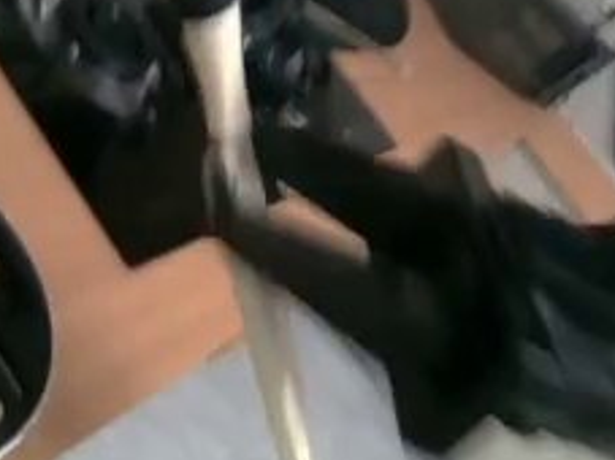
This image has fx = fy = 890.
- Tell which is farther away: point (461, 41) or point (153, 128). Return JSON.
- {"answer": "point (461, 41)"}
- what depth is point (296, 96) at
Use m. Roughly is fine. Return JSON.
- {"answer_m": 1.0}
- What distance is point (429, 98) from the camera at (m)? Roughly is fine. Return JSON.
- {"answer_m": 1.5}
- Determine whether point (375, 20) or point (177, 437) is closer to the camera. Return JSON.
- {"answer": "point (375, 20)"}
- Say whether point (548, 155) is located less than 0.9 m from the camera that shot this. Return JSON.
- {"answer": false}
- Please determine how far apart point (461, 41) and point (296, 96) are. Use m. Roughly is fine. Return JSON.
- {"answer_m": 0.8}
